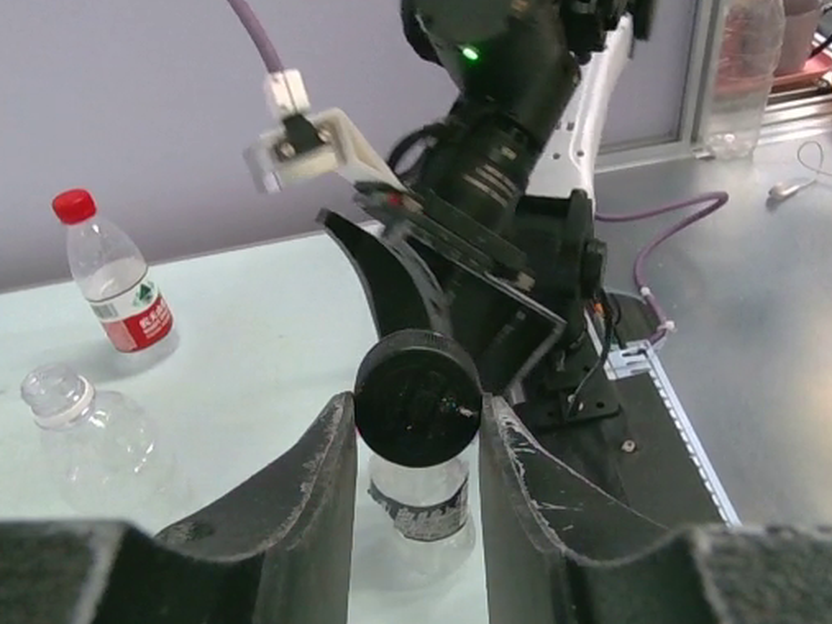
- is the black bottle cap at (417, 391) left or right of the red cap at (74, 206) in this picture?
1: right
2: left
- 1
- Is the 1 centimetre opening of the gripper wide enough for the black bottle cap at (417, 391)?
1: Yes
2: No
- 2
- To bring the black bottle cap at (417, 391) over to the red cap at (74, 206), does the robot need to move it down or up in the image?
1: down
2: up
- 2
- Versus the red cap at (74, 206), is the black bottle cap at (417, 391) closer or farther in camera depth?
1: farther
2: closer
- 2
